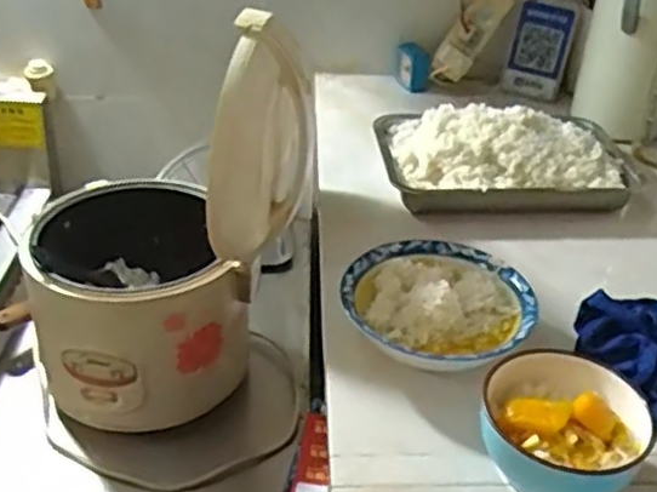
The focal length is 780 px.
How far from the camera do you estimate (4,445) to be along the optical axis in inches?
35.58

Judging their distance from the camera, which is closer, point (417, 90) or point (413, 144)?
point (413, 144)

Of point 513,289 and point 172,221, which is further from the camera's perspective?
point 172,221

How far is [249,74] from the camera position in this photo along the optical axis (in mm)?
694

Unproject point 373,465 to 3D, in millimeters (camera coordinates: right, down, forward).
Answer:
(35, 170, 604)

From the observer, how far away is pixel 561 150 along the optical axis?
92.5cm

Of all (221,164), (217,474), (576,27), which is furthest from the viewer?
(576,27)

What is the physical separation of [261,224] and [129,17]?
0.671 metres

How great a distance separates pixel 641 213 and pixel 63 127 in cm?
89.1

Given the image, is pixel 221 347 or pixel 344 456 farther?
pixel 221 347

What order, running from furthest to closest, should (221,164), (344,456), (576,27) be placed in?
(576,27) > (221,164) > (344,456)

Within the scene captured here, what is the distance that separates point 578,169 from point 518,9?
350 millimetres

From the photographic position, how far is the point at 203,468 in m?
0.880

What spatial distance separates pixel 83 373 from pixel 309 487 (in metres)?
0.275

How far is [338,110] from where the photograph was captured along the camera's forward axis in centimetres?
116.1

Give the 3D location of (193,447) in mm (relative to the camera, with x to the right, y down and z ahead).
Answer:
(-155, 232, 906)

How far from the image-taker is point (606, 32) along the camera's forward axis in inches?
40.42

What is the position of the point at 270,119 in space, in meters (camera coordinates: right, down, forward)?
(-0.055, -0.121, 0.746)

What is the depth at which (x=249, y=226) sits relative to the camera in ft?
2.479

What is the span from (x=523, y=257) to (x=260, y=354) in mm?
368

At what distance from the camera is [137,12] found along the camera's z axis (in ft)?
4.216

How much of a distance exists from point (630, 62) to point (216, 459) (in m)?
0.737

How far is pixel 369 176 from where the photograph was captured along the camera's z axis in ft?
3.343
